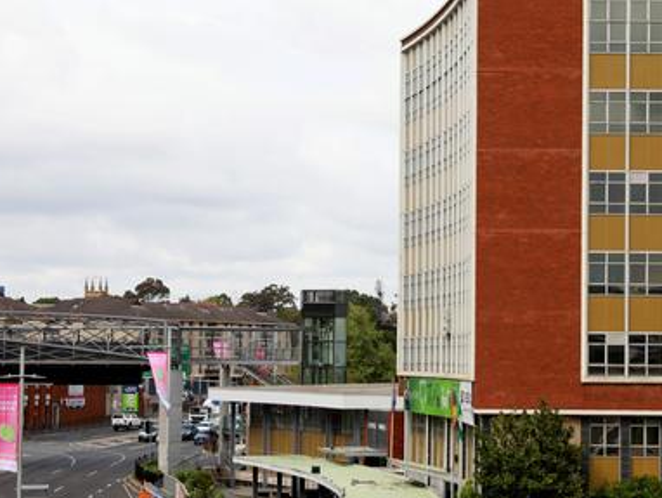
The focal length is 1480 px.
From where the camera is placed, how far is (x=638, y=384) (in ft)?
193

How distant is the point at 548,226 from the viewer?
5973 cm

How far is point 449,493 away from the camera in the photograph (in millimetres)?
66461

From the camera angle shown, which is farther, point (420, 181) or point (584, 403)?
point (420, 181)

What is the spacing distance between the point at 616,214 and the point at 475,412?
32.3 ft

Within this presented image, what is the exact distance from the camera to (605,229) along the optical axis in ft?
196

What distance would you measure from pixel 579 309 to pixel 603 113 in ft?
26.3

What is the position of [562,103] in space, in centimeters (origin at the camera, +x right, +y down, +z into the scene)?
(940, -591, 5993)

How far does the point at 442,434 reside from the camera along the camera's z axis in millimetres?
68770

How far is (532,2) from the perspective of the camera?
60.1 meters

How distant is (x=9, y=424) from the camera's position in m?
56.4

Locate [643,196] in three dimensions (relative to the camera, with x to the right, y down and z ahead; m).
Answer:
(12.70, -2.11, 59.76)

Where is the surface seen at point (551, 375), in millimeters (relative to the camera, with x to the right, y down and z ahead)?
(8890, 5089, 59158)

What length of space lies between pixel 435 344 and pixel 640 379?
556 inches

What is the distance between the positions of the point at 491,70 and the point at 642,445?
53.3 ft

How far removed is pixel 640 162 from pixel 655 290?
524 centimetres

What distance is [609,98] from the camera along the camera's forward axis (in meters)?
59.9

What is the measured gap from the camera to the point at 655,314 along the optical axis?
59416 mm

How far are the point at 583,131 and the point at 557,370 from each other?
973cm

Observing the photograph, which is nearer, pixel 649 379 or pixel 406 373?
pixel 649 379

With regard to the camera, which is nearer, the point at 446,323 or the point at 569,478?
the point at 569,478
